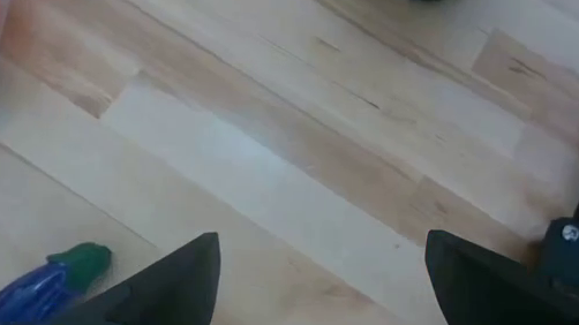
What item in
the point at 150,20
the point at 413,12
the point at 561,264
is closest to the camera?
the point at 561,264

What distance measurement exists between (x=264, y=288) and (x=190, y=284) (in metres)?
0.146

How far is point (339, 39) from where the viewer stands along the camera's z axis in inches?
10.60

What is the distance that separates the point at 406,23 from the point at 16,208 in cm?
28.4

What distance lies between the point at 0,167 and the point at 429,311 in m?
0.274

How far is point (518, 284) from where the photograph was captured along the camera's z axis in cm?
7.0

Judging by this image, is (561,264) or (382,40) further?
(382,40)

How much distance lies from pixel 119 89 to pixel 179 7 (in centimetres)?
7.2

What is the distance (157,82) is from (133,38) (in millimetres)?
36

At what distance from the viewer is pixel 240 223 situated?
0.228m

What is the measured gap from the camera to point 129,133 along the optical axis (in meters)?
0.236

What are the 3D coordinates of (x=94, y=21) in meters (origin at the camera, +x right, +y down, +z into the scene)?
(-0.131, -0.095, 0.254)

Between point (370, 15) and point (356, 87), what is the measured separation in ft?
0.193

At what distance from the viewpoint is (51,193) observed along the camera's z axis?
8.71 inches

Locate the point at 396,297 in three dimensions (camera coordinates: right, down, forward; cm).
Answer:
(6.5, 8.3, 22.4)

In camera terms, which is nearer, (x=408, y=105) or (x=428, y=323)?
(x=428, y=323)

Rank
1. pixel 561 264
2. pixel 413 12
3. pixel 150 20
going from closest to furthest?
pixel 561 264, pixel 150 20, pixel 413 12

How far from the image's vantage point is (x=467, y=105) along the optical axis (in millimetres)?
265

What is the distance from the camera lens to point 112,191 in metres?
0.225

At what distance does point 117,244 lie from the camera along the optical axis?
0.217m

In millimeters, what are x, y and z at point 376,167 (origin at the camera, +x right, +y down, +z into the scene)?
(57, 4, 246)

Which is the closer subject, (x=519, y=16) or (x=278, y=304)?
(x=278, y=304)

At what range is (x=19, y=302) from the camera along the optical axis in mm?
179
